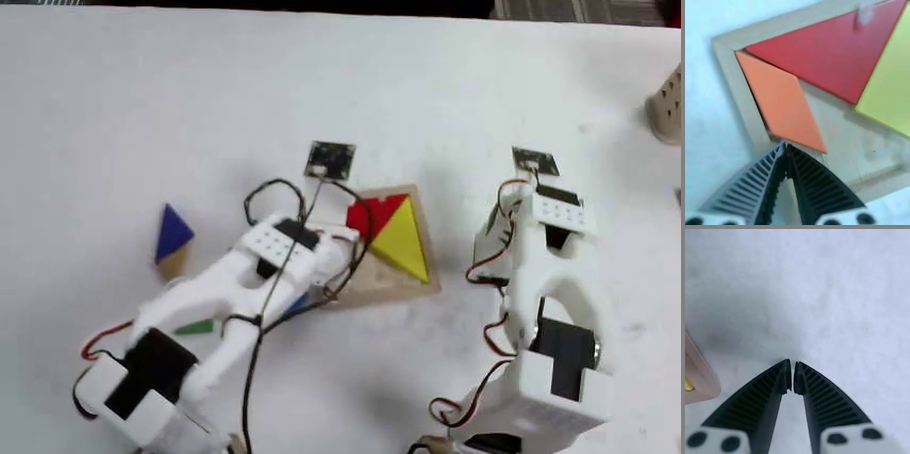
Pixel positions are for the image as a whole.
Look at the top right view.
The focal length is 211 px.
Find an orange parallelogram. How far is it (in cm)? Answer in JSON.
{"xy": [784, 105], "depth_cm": 11.7}
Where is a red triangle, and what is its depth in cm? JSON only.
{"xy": [835, 51], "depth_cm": 11.6}
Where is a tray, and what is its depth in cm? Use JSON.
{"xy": [728, 70], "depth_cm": 11.1}
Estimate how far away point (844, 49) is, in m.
0.117
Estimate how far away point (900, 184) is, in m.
0.135
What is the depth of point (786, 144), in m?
0.125
